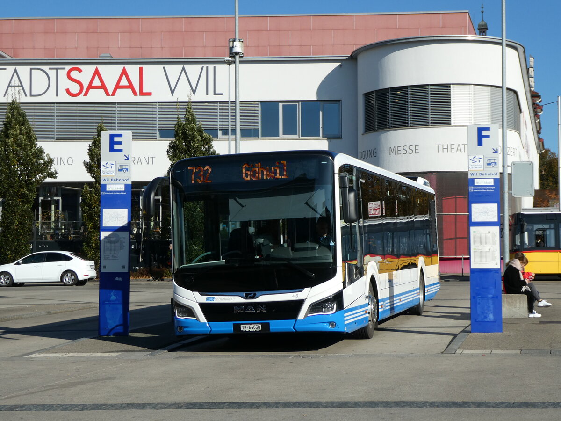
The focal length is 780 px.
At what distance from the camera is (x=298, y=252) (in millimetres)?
10656

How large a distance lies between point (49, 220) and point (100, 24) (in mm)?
19793

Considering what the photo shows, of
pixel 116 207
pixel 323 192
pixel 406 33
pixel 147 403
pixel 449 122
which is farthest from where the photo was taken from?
pixel 406 33

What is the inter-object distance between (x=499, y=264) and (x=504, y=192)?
16244 mm

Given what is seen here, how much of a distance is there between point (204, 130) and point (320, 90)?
618 cm

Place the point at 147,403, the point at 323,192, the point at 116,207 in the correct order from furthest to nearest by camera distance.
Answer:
the point at 116,207, the point at 323,192, the point at 147,403

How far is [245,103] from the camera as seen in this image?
129 ft

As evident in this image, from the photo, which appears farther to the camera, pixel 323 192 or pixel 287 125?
pixel 287 125

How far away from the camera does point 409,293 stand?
1542 centimetres

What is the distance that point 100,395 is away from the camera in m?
7.88

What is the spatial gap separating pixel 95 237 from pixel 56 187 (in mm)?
6688

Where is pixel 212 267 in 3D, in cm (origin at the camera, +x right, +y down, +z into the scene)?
(-96, 80, 1089)

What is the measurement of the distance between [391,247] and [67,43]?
4410 centimetres

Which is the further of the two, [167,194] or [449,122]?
[449,122]

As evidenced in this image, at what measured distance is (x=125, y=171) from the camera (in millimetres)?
12945

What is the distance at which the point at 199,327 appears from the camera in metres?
10.9

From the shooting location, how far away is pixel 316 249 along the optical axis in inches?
419

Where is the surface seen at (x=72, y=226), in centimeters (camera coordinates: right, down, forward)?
(-1015, 79, 3809)

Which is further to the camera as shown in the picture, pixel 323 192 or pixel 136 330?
pixel 136 330

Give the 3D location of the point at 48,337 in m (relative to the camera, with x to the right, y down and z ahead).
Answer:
(-4.23, 2.30, 14.20)

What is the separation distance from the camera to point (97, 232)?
35.2m

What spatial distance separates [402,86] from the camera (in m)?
34.9

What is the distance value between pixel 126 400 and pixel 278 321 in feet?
11.2
